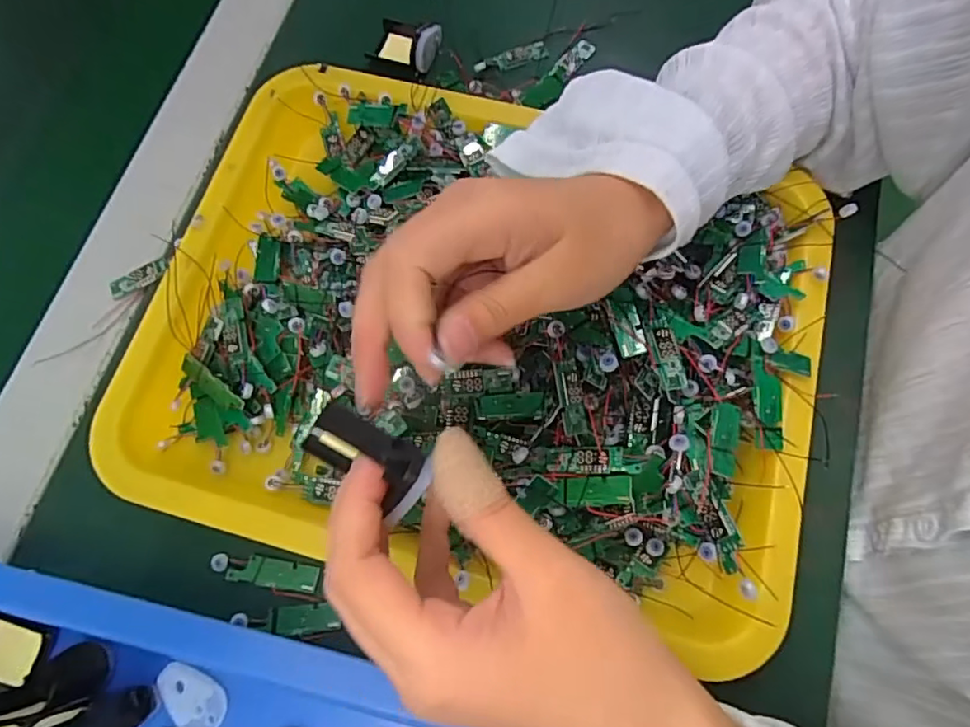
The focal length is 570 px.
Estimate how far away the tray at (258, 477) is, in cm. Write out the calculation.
Edge pixels: (97, 406), (792, 617)
True size ≈ 37.1 cm
Size in pixels = √((792 - 97)² + (617 - 406)²) = 726 px
Distance from the camera = focal length · true size / size in pixels = 570 · 37.1 / 726 = 29.1 cm
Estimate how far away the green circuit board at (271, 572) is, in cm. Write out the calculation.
Edge pixels: (227, 564), (320, 582)
True size ≈ 4.6 cm
Size in pixels = √((320 - 227)² + (582 - 564)²) = 95 px
Distance from the camera = focal length · true size / size in pixels = 570 · 4.6 / 95 = 27.6 cm
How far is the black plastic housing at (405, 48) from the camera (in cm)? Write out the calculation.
Edge pixels: (368, 54), (438, 54)
True size ≈ 4.5 cm
Size in pixels = 438 - 368 = 70 px
Distance from the camera = focal length · true size / size in pixels = 570 · 4.5 / 70 = 36.6 cm
